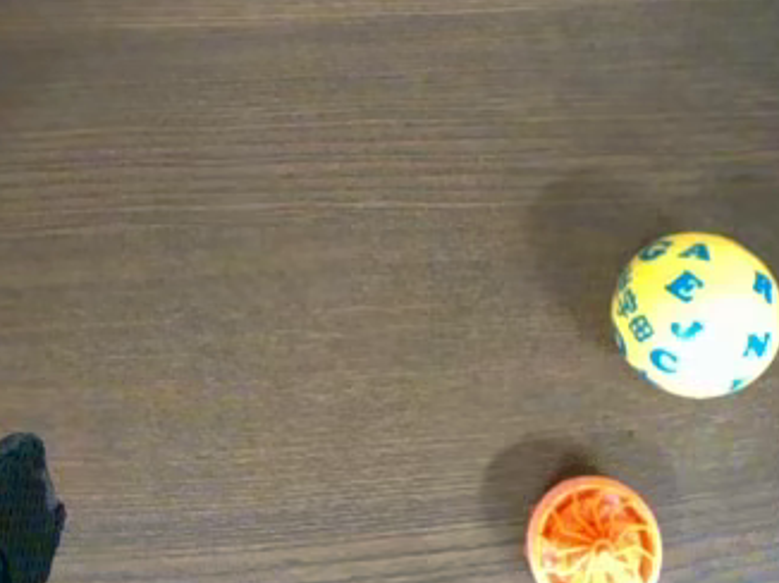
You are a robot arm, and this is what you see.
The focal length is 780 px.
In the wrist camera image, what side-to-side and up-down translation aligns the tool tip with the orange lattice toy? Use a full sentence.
Centering the claw on the orange lattice toy means moving it 6.3 cm right and 17.5 cm down.
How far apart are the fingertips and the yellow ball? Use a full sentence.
The gap from the gripper tips to the yellow ball is around 21.9 cm.
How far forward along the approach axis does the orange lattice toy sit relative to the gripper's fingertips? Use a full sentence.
The axial distance from the jaws to the orange lattice toy is 14.1 cm.
